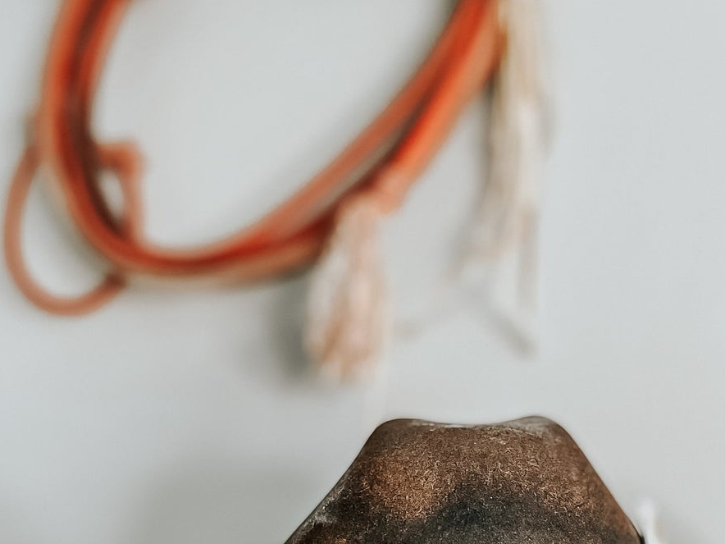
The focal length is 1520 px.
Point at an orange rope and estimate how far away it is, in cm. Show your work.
Pixel: (274, 230)
Opposite edges: (8, 198), (492, 75)
Size in the image = √((492 - 8)² + (198 - 75)²) = 499 px
True size ≈ 27.8 cm
Depth = focal length × true size / size in the image = 1520 × 27.8 / 499 = 84.7 cm
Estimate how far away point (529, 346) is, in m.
0.798
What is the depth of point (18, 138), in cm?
96.1
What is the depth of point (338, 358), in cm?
80.8
